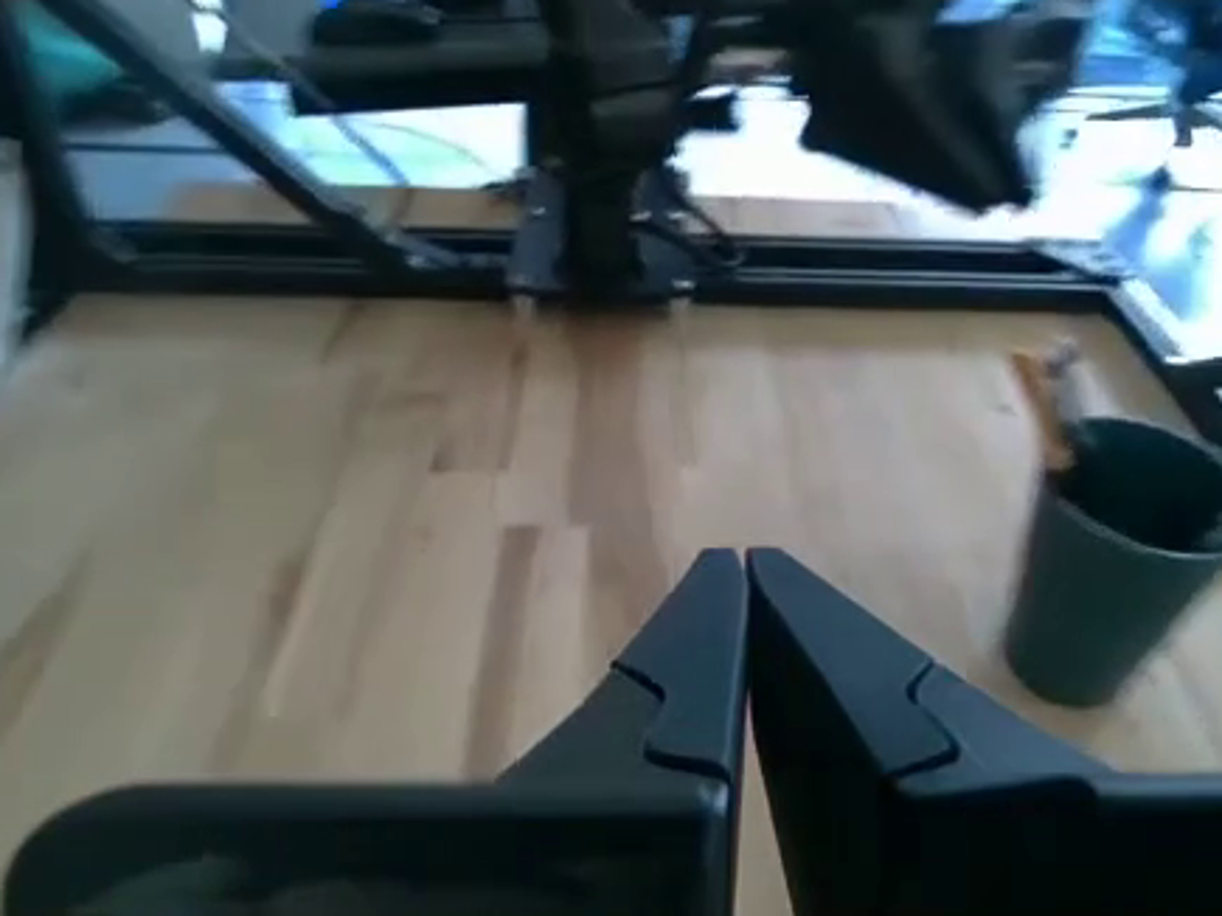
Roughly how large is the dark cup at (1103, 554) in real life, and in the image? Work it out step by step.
Physical span ≈ 12.0 cm
Endpoints: (1010, 661), (1201, 444)
Span in pixels = √((1201 - 1010)² + (661 - 444)²) = 289 px
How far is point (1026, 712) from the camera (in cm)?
38.7
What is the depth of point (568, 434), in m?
0.523
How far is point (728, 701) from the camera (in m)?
0.067
